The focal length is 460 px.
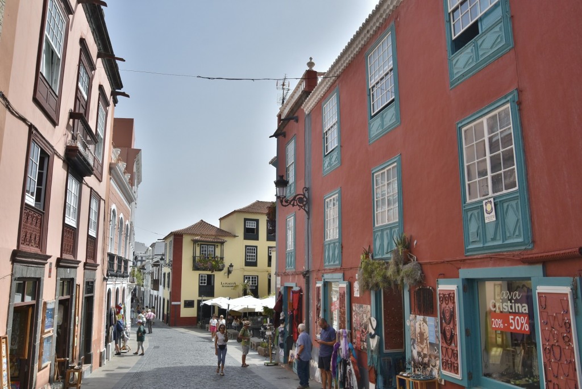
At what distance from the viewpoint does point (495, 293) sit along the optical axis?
6785 mm

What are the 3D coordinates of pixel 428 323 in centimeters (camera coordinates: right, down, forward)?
(241, 226, 804)

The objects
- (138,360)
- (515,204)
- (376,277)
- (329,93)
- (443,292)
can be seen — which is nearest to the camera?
(515,204)

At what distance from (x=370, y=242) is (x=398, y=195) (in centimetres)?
163

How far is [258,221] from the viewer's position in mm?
44344

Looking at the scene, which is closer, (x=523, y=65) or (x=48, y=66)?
(x=523, y=65)

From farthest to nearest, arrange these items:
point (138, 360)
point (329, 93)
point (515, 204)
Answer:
point (138, 360)
point (329, 93)
point (515, 204)

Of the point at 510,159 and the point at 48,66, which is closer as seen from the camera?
the point at 510,159

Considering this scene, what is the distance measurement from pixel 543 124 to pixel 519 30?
1.49m

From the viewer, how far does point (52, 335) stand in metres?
10.8

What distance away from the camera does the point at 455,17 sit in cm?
798

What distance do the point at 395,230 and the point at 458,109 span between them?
9.63ft

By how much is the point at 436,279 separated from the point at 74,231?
32.3 ft

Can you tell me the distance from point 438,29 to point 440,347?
558 cm

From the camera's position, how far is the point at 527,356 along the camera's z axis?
616 centimetres

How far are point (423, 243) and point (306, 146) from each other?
7.87 metres

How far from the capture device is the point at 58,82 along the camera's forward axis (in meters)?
10.6

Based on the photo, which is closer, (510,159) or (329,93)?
(510,159)

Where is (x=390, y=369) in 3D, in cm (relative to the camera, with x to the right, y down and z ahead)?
(208, 369, 966)

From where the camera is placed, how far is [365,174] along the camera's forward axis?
1112 cm

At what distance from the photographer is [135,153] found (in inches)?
1103

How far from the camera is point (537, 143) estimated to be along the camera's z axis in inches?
237

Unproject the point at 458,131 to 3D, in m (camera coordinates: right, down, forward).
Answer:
(2.75, -1.04, 7.57)
